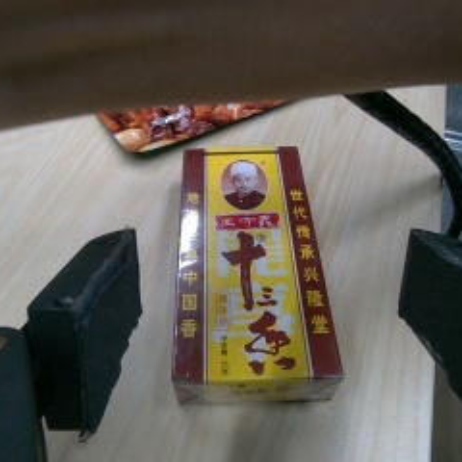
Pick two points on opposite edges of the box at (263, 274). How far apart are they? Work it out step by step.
Actual size ≈ 5.7 cm
Edges: (177, 276), (321, 273)
Size in the image = √((321 − 177)² + (276 − 273)²) = 144 px
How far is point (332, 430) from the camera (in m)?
0.152
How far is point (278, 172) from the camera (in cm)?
20.1
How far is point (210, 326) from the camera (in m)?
0.150
